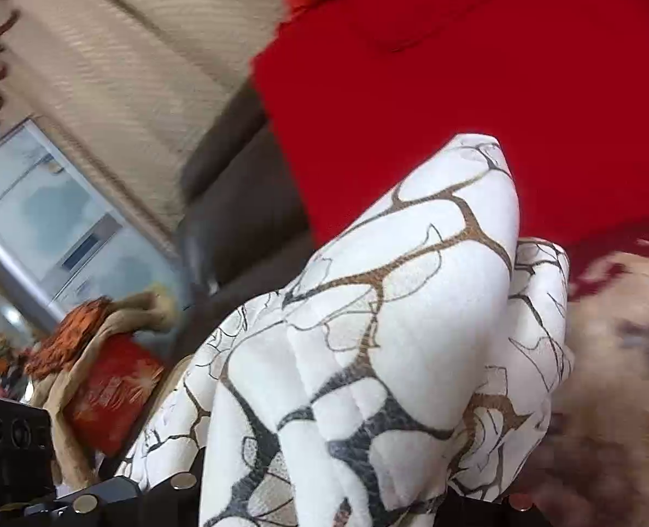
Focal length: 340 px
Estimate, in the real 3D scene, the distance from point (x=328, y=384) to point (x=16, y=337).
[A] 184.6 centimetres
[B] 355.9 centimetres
A
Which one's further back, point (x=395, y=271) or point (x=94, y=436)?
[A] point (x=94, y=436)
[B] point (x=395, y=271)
A
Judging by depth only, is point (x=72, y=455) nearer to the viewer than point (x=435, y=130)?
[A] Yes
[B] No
B
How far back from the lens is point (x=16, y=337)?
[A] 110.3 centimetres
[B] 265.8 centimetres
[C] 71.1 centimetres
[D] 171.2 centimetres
A
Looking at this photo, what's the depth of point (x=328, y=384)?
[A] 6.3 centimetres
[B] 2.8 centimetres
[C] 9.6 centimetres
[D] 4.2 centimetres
A
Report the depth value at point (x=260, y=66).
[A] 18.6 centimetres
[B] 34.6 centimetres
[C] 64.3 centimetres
C
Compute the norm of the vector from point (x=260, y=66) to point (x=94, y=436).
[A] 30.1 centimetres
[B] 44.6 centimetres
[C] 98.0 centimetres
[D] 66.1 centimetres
C
